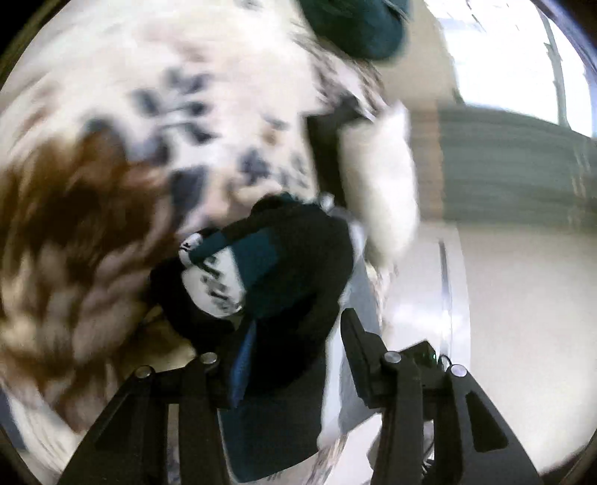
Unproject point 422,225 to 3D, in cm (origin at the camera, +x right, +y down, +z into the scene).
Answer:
(85.5, -19.5, 144.2)

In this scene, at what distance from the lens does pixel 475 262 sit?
1131 millimetres

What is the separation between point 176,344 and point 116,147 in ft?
0.41

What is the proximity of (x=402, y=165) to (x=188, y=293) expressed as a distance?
0.37 m

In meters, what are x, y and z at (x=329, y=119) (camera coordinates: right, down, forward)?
(0.045, -0.209, 0.314)

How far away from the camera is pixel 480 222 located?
1.29m

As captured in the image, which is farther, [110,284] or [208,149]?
[208,149]

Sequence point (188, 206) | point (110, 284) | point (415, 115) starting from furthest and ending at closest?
1. point (415, 115)
2. point (188, 206)
3. point (110, 284)

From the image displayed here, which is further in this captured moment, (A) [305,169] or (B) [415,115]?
(B) [415,115]

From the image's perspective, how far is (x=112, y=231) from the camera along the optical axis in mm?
90

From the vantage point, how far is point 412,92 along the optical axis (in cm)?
101.9

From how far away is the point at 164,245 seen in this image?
121mm

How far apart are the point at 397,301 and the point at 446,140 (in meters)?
1.03

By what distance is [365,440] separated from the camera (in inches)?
25.15

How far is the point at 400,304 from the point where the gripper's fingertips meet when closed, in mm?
1067

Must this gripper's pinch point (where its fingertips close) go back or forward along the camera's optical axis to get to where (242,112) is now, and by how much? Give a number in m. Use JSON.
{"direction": "forward", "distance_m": 0.040}

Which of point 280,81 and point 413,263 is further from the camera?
point 413,263

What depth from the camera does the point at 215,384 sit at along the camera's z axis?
6.5 cm

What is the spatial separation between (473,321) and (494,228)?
863 millimetres

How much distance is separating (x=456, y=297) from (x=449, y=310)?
109mm

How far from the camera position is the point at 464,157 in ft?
3.59

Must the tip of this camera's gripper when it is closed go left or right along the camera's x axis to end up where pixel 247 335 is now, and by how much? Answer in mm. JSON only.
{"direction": "left", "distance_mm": 23}

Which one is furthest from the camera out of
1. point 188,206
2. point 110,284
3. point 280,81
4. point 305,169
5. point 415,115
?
point 415,115

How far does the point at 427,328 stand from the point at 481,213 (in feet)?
3.28

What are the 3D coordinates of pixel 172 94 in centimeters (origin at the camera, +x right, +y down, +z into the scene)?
(-8.6, -10.7, 10.8)

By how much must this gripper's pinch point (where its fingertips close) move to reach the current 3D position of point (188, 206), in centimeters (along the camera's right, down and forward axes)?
(-7.3, -6.5, 0.5)

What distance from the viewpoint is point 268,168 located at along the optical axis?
21.3 centimetres
